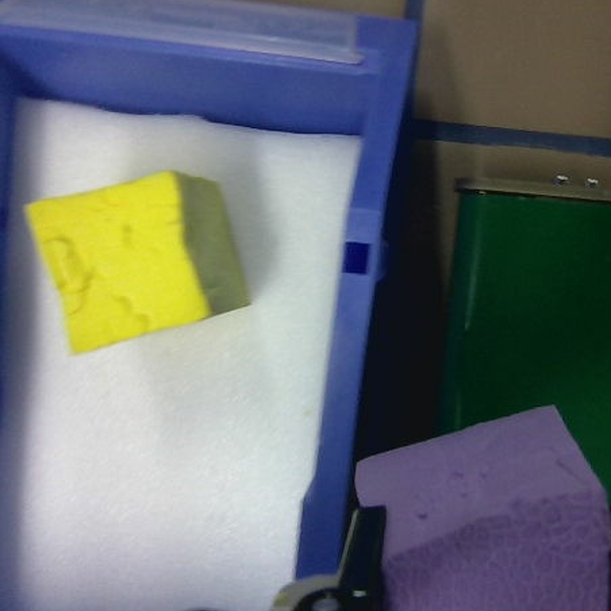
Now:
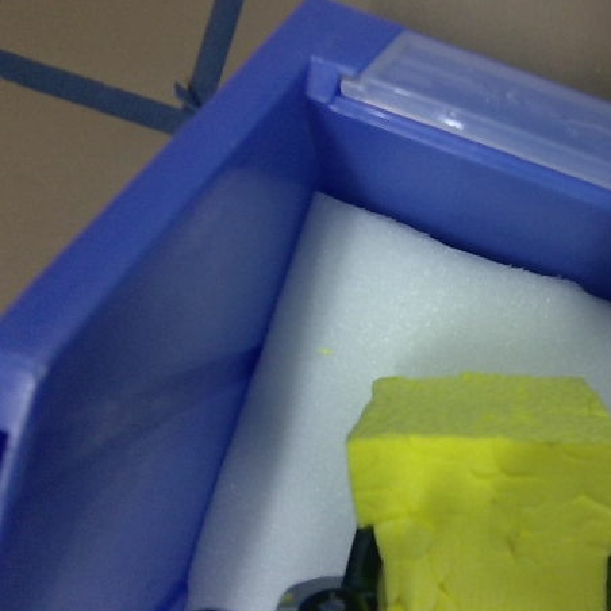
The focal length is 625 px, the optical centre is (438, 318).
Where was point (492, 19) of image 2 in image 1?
out of view
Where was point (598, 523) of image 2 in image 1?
moved
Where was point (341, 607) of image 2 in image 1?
on the gripper
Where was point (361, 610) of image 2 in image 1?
on the gripper
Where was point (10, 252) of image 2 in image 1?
out of view
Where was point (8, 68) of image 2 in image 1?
out of view
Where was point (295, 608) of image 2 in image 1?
on the gripper
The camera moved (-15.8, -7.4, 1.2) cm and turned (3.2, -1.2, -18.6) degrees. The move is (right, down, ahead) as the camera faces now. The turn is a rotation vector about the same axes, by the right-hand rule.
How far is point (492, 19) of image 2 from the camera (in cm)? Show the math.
In image 1: out of view, so can't triangulate
Depth by eye ~ 30.5 cm
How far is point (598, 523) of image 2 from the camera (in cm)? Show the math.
In image 1: it moved, so can't triangulate
Depth by eye ~ 13.2 cm
